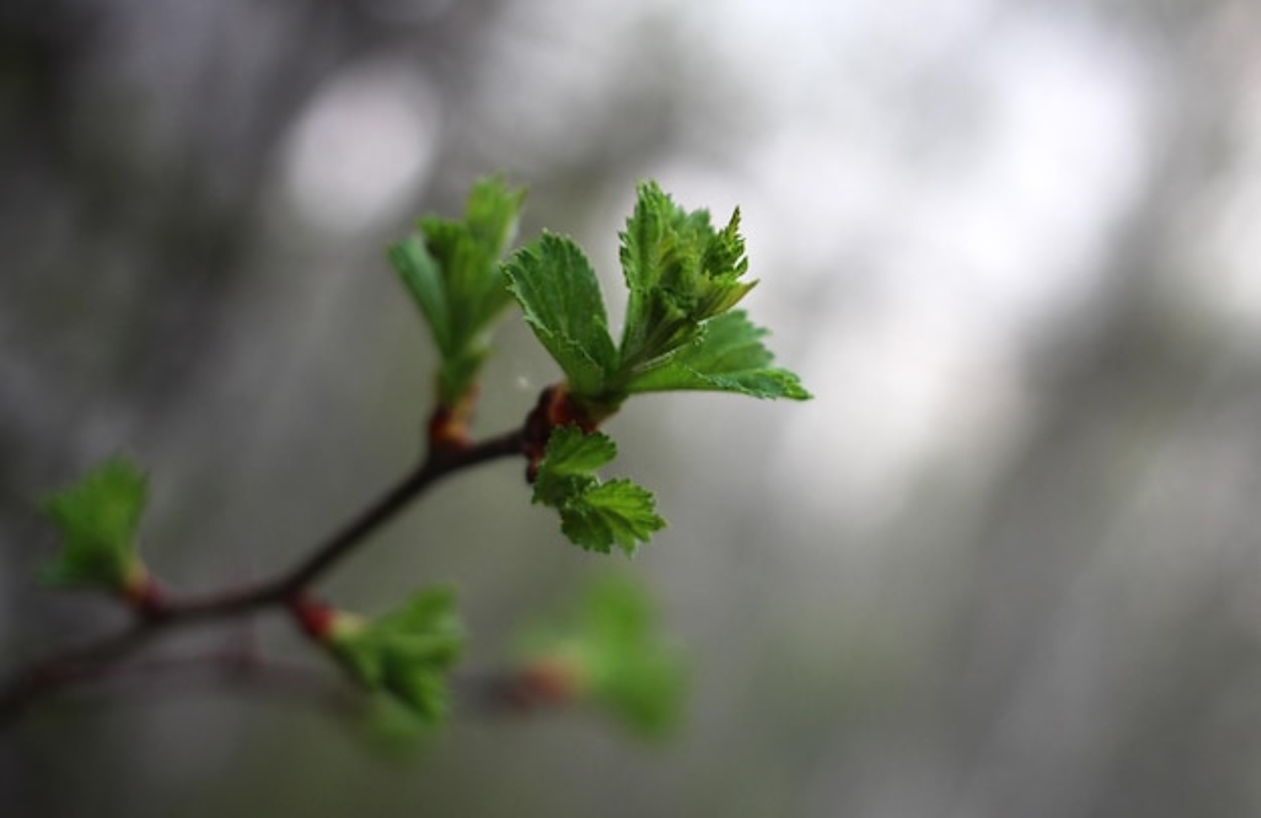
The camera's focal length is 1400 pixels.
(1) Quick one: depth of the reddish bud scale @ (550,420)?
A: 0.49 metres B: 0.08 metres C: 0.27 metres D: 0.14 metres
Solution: B
